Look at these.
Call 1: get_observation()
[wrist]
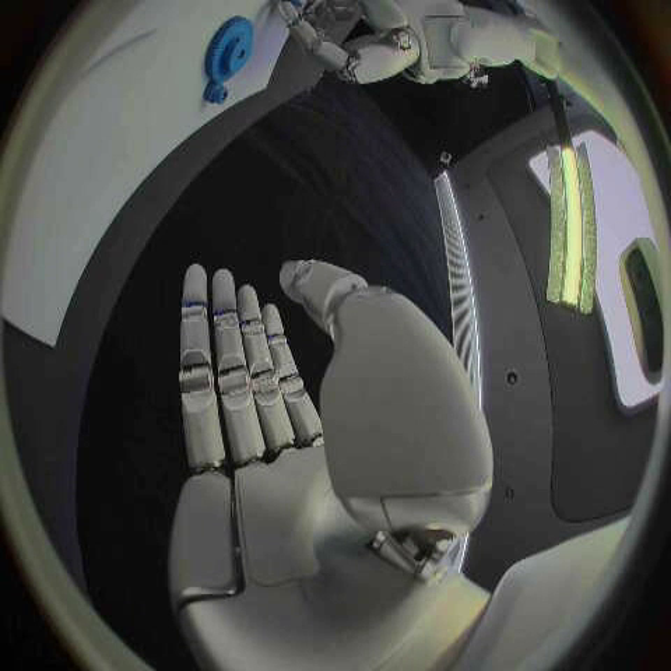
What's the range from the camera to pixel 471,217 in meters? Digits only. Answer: 1.86
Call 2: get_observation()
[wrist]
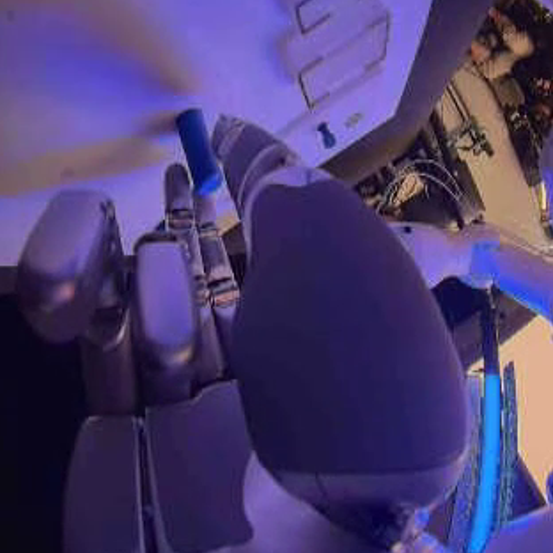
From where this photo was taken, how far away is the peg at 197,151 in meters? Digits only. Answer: 0.12
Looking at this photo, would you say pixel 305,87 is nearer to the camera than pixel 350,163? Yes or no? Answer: Yes.
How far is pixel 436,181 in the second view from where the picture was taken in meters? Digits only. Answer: 0.60
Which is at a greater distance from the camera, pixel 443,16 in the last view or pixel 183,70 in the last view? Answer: pixel 443,16 in the last view
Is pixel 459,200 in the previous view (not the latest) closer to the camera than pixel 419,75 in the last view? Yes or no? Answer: No.
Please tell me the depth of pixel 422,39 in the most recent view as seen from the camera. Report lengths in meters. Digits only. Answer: 0.16
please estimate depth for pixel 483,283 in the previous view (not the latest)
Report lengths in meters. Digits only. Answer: 1.64
